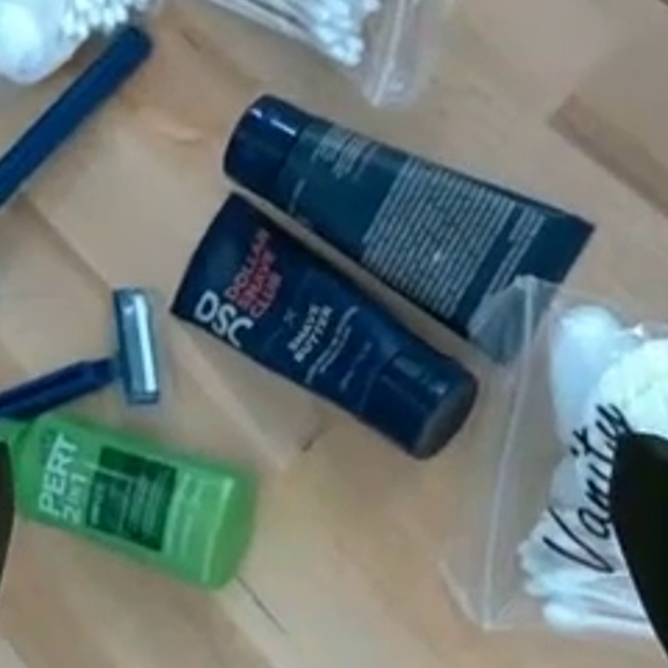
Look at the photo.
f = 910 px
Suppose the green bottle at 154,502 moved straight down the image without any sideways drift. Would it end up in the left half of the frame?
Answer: Yes.
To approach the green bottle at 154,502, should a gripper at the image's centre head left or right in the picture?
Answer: Left.
